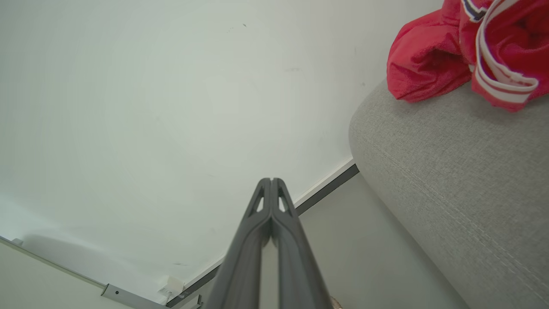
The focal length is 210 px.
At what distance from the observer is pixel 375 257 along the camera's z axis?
543 millimetres

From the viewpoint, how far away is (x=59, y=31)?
48.4 cm

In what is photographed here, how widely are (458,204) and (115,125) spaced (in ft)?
2.592

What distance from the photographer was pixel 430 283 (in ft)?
1.392

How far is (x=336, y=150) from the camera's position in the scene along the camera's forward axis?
2.360 ft

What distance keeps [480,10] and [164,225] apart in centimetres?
96.6

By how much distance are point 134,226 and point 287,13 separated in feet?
2.947

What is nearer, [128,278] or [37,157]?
[37,157]

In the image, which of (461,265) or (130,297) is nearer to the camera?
(461,265)

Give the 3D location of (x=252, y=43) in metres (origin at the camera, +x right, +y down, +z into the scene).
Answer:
(-0.053, -0.325, 0.540)

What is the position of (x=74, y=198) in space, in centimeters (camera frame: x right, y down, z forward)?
(-71.6, 10.4, 73.5)

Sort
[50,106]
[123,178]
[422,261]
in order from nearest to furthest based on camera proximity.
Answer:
[422,261] < [50,106] < [123,178]

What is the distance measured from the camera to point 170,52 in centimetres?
53.4

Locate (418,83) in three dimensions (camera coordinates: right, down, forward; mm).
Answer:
(169, -101, 240)

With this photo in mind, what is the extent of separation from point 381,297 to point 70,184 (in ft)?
3.308

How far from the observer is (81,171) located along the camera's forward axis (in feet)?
2.240

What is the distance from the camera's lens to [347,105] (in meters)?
0.642

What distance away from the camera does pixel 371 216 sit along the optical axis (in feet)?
2.053

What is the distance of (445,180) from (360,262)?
434mm

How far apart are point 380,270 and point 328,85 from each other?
20.29 inches

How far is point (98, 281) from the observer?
88.0 cm

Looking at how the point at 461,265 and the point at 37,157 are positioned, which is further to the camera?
the point at 37,157

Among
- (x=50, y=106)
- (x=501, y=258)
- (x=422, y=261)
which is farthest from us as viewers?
(x=50, y=106)
